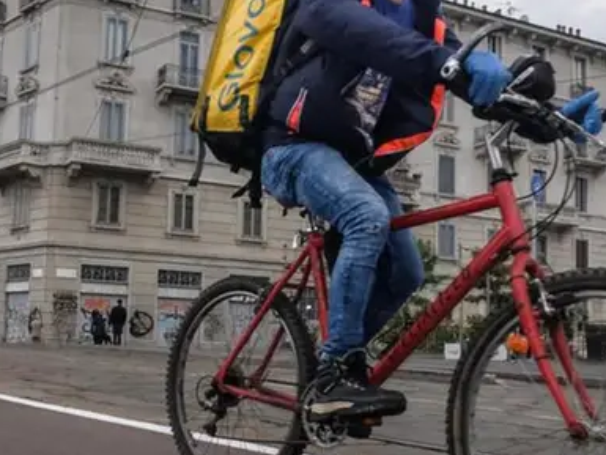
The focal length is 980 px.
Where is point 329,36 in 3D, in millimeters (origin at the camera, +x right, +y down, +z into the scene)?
(88, -632, 3261)

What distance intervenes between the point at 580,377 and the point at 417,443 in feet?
10.5

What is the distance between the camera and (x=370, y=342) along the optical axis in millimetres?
3592

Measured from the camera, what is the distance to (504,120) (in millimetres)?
2980

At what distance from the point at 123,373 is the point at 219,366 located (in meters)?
9.22

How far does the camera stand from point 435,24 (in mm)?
3842

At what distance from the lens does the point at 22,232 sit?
35925 mm

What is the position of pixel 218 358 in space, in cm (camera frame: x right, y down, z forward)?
(-37, 56, 423)

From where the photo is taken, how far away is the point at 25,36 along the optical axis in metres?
37.2

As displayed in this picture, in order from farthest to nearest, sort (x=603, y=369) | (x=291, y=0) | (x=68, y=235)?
1. (x=68, y=235)
2. (x=291, y=0)
3. (x=603, y=369)

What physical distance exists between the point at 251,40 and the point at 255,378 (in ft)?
4.48

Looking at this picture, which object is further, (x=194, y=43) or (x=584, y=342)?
(x=194, y=43)

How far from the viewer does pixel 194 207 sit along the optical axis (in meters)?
37.7

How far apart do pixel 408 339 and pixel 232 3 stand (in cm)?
146

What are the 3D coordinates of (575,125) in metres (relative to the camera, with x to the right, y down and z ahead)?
(0.77, -0.29, 2.90)

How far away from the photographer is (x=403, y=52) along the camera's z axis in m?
3.06

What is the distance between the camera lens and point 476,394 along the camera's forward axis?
2900 mm

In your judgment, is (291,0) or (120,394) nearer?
(291,0)

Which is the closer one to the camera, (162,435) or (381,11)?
(381,11)

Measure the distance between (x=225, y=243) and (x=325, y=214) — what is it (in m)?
34.9

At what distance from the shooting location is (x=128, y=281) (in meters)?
36.0

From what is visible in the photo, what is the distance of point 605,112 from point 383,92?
77 cm

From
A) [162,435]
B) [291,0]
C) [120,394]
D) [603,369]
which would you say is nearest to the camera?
[603,369]
